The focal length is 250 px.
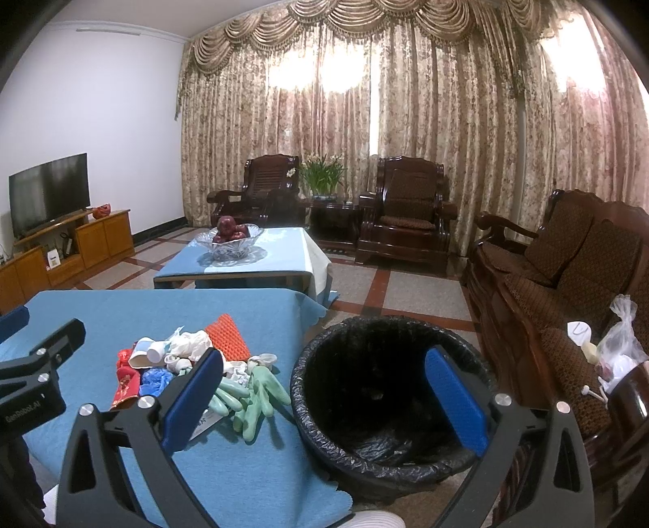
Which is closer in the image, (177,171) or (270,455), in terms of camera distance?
(270,455)

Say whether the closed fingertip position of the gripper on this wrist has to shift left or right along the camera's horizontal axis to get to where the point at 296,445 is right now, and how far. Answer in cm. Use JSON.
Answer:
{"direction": "left", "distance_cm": 3.9}

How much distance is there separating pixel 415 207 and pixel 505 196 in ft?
3.81

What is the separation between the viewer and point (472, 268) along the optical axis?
1587 millimetres

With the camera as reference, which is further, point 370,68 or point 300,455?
point 370,68

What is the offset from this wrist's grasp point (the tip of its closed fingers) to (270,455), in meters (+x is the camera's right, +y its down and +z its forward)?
(-0.071, 0.193, 0.126)

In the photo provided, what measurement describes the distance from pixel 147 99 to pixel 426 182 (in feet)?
13.34

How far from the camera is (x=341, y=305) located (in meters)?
1.57

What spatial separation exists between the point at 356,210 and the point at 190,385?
2.30 metres

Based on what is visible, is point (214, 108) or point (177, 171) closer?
point (214, 108)

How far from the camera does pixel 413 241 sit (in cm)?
197.5

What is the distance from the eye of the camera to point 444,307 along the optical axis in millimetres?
1543

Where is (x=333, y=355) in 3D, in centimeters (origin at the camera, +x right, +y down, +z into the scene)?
(1.6, 14.7, 45.2)

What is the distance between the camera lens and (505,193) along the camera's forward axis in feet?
7.12

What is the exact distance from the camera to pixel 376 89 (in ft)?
7.25

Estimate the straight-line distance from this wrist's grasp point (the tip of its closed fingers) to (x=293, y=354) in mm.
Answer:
343

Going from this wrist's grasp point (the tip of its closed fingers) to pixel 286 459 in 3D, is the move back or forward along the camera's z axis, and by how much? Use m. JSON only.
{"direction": "forward", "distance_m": 0.124}

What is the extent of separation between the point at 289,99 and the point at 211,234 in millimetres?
2576

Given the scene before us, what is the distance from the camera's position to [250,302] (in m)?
0.61

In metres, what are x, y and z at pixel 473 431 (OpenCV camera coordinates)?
(0.054, 0.056, 0.066)

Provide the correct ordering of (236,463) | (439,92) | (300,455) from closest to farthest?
(236,463)
(300,455)
(439,92)

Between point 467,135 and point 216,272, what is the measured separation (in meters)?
2.79

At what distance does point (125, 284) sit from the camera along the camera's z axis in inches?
69.41

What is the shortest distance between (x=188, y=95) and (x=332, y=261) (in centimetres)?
371.9

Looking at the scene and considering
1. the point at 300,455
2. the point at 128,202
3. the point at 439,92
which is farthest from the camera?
the point at 128,202

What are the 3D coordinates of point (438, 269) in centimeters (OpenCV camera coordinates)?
(97.9, -6.5, 199.2)

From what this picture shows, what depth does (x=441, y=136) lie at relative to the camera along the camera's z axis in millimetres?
2212
